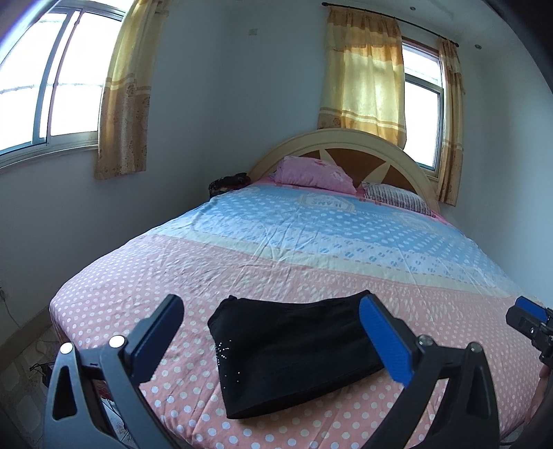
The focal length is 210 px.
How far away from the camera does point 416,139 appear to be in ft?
5.231

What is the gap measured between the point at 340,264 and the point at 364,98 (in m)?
1.817

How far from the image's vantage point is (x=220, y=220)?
731 mm

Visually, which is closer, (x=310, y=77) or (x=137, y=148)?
(x=137, y=148)

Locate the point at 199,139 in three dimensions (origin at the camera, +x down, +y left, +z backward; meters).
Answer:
(-0.935, 0.688, -1.836)

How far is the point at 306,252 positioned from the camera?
582mm

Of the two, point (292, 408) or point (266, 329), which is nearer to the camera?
point (292, 408)

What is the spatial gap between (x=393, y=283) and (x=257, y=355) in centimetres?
39.8

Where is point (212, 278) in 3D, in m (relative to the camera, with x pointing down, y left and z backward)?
(0.090, 0.119, -0.422)

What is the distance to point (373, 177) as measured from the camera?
67.84 inches

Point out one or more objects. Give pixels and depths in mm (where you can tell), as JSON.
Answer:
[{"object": "floor", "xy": [30, 353]}, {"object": "headboard", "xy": [346, 145], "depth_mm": 1697}, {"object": "bed", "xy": [311, 249], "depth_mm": 598}, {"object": "pink pillow", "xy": [315, 173], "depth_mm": 1466}, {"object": "striped pillow", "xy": [397, 199], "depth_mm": 1432}, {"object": "black pants", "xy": [290, 356], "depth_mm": 241}]

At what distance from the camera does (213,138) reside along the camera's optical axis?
2031 millimetres

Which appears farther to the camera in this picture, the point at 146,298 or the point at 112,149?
the point at 112,149

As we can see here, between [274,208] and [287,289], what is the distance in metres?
0.588

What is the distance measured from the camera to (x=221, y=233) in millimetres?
632

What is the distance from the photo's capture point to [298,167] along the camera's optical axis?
4.912 ft

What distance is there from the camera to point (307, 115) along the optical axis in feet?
5.723

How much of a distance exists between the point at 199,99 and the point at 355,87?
4.847 ft
